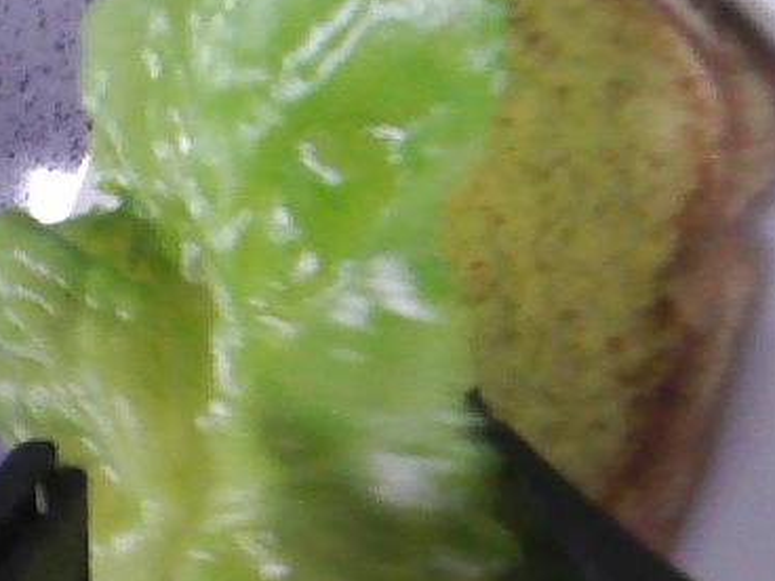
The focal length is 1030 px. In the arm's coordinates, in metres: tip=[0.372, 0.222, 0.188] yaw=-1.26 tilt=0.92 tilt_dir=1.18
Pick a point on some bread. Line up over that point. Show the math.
Bread: at (639, 139)
Going straight down, the gripper lands at: (269, 510)
Offset right in the picture ≈ 0.029 m
Offset up in the picture ≈ 0.043 m
Picture right, in the arm's axes = (cos(yaw), sin(yaw)) = (cos(-1.26), sin(-1.26)) = (0.306, -0.952)
Picture up, in the arm's axes = (-sin(yaw), cos(yaw)) = (0.952, 0.306)
Move = offset right × picture right + offset up × picture up = 0.029 × (0.306, -0.952) + 0.043 × (0.952, 0.306) = (0.050, -0.014) m
Target = tip + move = (0.372, 0.222) + (0.050, -0.014) = (0.422, 0.208) m
Distance to move = √(0.050² + (-0.014)²) = 0.052 m
Lined up before the move (within 0.02 m)? 0.052 ≥ 0.02, so no
